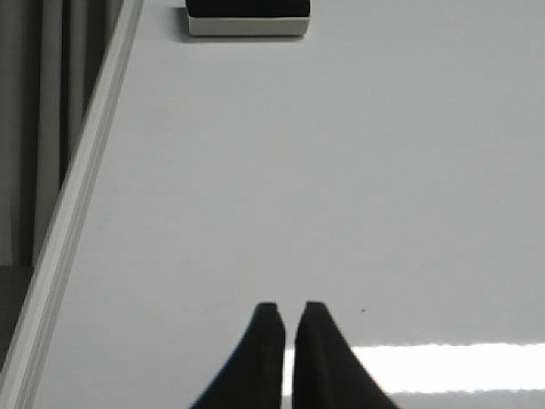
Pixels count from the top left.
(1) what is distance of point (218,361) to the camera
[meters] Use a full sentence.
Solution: The camera is separated from point (218,361) by 0.328 meters.
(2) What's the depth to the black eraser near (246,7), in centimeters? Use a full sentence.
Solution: The z-distance from the camera to the black eraser near (246,7) is 47.6 centimeters.
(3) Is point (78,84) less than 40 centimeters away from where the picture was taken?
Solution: no
